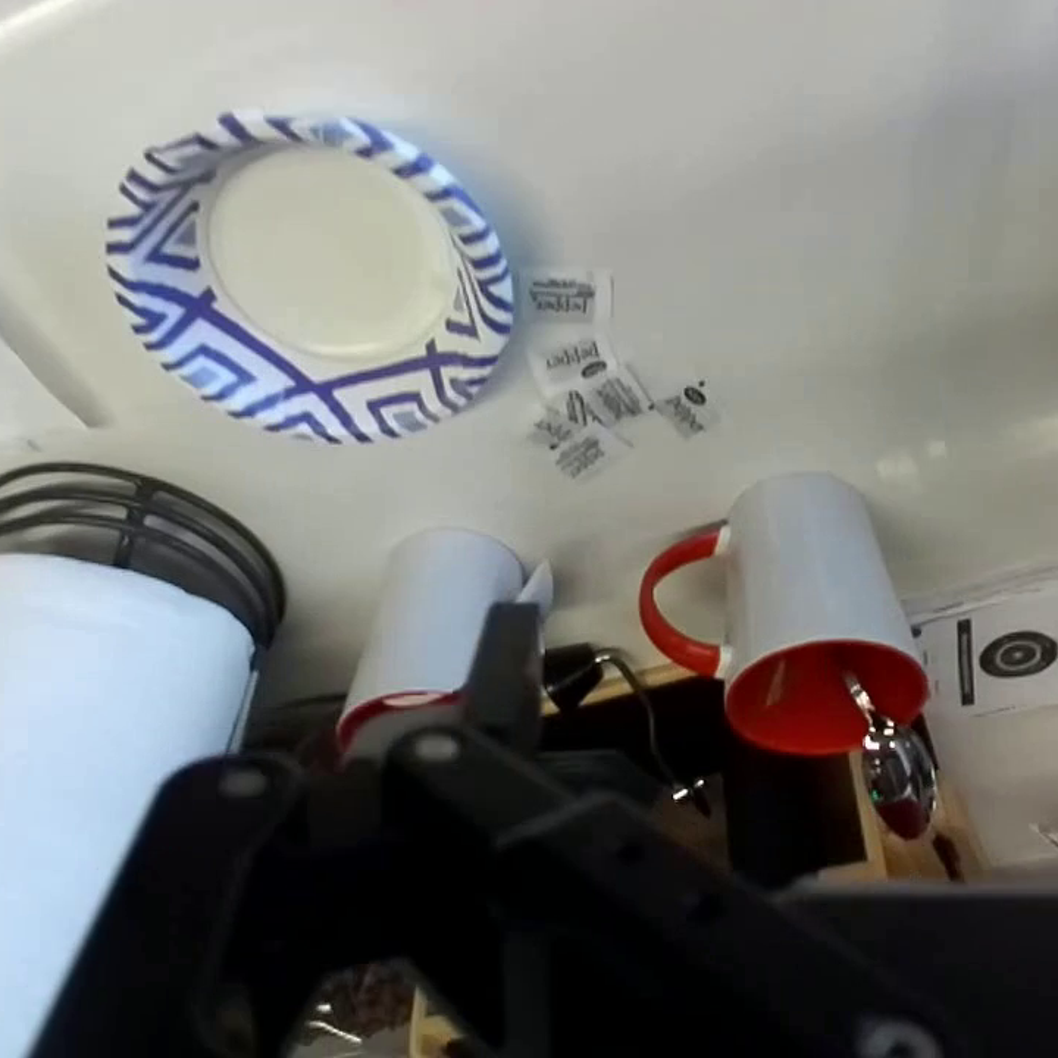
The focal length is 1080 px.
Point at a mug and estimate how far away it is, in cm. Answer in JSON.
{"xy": [814, 612], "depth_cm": 46.0}
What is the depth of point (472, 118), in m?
0.397
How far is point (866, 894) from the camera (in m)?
0.094
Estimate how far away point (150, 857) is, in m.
0.096
